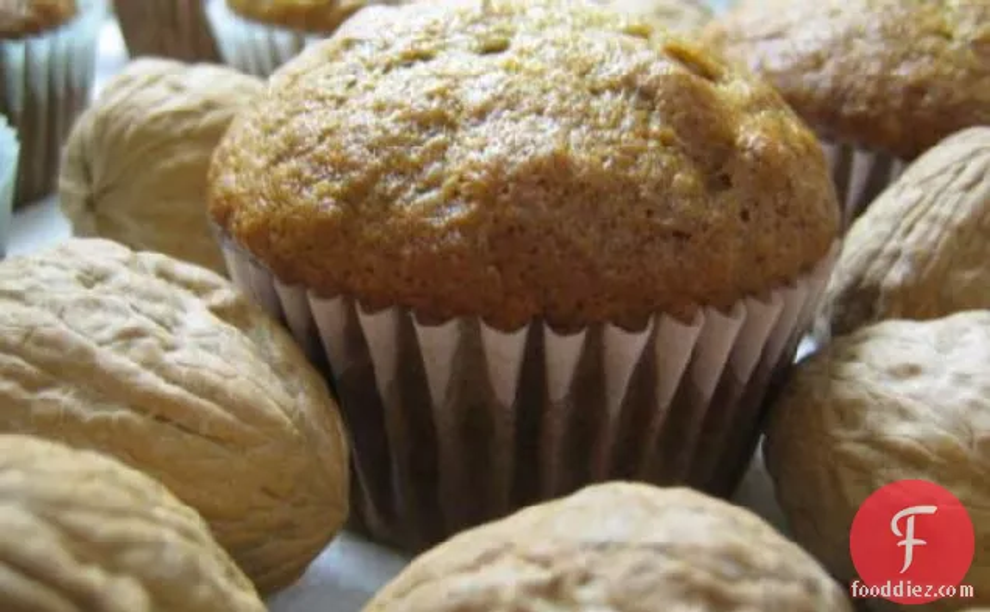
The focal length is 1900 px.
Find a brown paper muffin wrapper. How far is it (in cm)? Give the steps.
Pixel: (534, 400)
Edges: (343, 405), (768, 386)
Span in the image = sqrt((768 - 343)**2 + (405 - 386)**2) = 425 px
True span ~ 5.3 cm
Distance = focal length * true span / span in the image = 1900 * 5.3 / 425 = 23.7 cm
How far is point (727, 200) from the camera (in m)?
0.227
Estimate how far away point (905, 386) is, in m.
0.218
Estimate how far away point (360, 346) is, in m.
0.232
